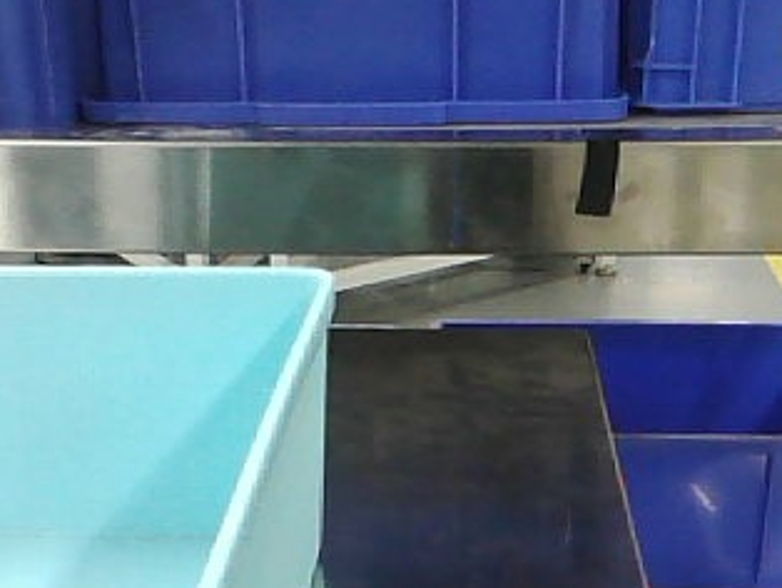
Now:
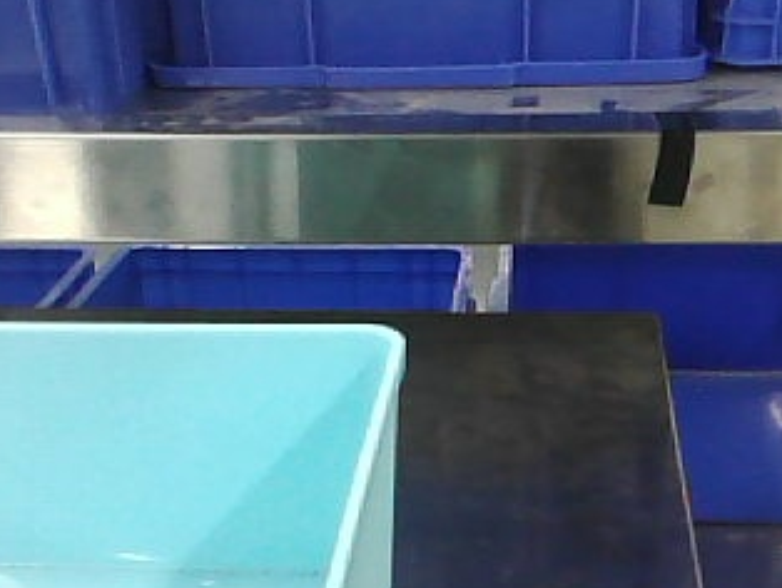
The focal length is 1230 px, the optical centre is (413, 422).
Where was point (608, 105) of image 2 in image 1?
[535, 130]
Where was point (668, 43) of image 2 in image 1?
[591, 85]
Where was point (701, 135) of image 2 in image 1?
[625, 145]
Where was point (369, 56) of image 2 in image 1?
[301, 94]
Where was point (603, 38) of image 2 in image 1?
[529, 79]
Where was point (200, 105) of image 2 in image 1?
[130, 128]
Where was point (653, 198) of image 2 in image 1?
[580, 208]
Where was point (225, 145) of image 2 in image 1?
[153, 152]
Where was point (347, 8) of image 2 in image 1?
[279, 47]
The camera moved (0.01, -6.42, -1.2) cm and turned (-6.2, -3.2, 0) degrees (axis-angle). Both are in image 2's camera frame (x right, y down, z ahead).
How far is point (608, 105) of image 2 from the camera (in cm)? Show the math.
Same point in image 1: (535, 130)
Lens distortion: small
With the camera's turn undone = (535, 130) rotated by (6.2, 3.2, 0) degrees = (610, -18)
Disparity in y = -18 - 105 = -123 px
Pixels from centre = -18 - 422 = -440 px
Depth = (focal length * move down - pixels from centre * move ahead) / disparity = (1230 * (-6.42) - (-440) * (-1.2)) / (-123) = (-7896.6 - 528) / (-123) = -8424.6 / (-123) = 68.5 cm
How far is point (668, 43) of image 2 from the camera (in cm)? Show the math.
Same point in image 1: (591, 85)
Lens distortion: small
With the camera's turn undone = (591, 85) rotated by (6.2, 3.2, 0) degrees = (670, -67)
Disparity in y = -67 - 43 = -110 px
Pixels from centre = -67 - 422 = -489 px
Depth = (focal length * move down - pixels from centre * move ahead) / disparity = (1230 * (-6.42) - (-489) * (-1.2)) / (-110) = (-7896.6 - 586.8) / (-110) = -8483.4 / (-110) = 77.1 cm
